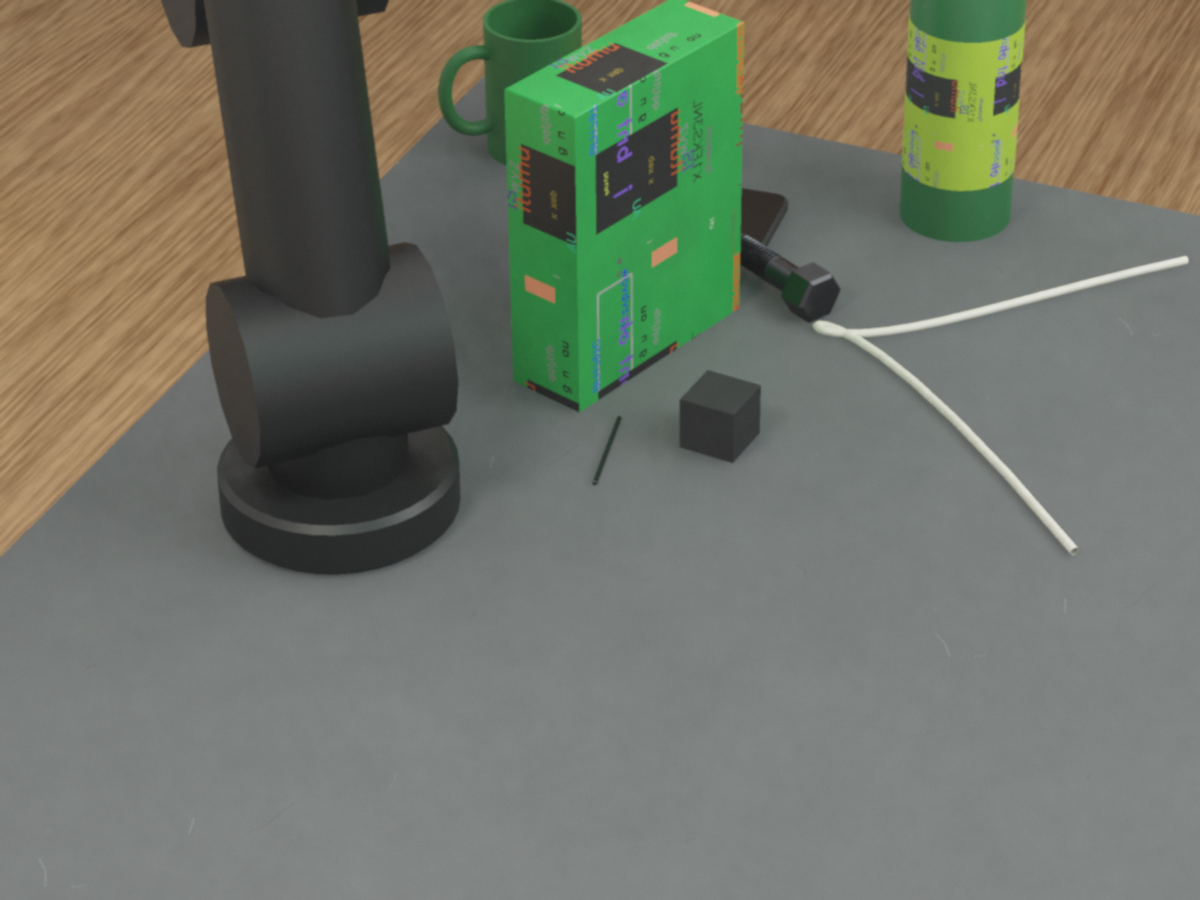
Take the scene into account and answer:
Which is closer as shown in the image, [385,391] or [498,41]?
[385,391]

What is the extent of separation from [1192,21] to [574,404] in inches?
96.99

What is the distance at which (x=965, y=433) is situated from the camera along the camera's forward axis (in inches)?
76.16

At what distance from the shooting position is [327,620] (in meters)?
1.79

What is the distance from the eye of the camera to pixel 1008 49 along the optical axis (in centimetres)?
205.7

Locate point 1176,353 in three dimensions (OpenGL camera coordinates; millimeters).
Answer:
(368, 62, -2014)

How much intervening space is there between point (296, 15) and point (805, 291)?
1.498 ft

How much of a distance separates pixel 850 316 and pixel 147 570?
0.50m

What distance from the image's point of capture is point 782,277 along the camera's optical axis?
2.06m

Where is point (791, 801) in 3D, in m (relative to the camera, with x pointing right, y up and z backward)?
(0.101, -0.185, -1.661)

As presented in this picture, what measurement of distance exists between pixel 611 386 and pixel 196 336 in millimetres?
1692

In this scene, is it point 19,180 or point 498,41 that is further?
point 19,180

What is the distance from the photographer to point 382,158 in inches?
155.10

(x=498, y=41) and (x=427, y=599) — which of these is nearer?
(x=427, y=599)

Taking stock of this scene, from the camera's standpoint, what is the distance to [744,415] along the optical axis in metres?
1.91

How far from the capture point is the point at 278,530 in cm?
181.4

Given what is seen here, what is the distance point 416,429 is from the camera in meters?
1.83

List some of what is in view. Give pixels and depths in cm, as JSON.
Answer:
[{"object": "block", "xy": [720, 416], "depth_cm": 190.2}]
